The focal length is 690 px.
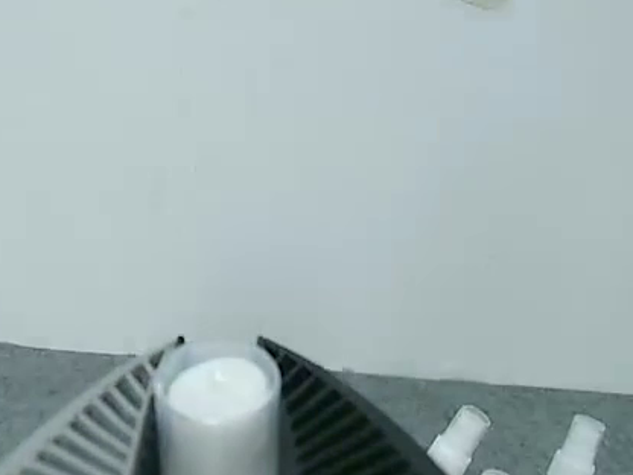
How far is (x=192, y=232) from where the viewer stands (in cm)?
52.9

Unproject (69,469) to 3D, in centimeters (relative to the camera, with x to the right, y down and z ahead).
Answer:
(-3.2, 3.0, 8.8)

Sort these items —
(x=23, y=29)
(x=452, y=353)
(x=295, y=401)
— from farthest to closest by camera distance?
(x=452, y=353), (x=23, y=29), (x=295, y=401)

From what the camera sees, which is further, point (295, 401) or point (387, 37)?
point (387, 37)

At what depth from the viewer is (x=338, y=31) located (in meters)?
0.490

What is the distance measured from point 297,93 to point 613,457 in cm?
38.1

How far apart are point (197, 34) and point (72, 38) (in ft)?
0.276

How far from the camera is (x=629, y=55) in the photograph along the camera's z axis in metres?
0.536

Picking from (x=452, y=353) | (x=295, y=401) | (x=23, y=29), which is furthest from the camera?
(x=452, y=353)

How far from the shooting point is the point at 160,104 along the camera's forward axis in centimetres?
48.7

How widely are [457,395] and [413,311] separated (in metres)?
0.085

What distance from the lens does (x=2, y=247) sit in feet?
1.661

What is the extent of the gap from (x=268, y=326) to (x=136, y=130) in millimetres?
199

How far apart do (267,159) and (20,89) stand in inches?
7.12

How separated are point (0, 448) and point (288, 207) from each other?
26.3 cm

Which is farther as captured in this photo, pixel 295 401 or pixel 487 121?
pixel 487 121

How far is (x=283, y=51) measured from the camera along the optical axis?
488 millimetres

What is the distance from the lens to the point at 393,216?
55.5 cm

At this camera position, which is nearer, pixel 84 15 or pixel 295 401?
pixel 295 401

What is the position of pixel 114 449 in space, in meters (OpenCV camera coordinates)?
(-0.028, 0.029, 0.093)

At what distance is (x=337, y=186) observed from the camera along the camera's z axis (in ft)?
1.761

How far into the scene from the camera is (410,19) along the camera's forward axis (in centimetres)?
49.7

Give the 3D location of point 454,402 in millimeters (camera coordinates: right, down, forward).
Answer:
(117, 141, 596)
